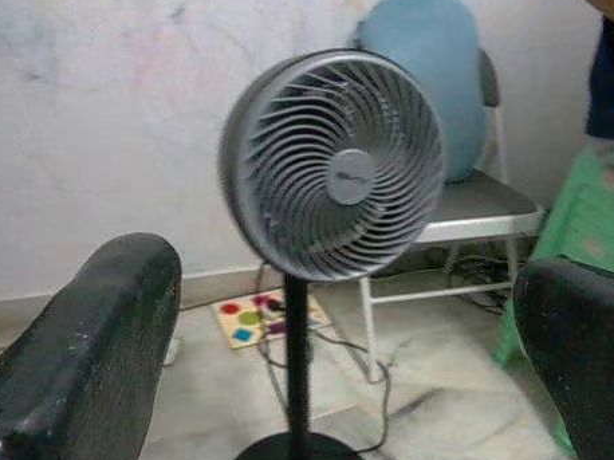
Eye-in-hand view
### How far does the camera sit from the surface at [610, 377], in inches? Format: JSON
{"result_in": 2.9}

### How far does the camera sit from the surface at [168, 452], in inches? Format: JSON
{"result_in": 40.7}

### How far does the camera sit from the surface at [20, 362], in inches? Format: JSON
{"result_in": 2.4}

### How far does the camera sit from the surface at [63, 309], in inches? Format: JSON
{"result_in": 2.8}

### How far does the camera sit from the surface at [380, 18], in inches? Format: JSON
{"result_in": 48.6}

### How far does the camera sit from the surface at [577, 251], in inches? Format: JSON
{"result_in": 41.6}

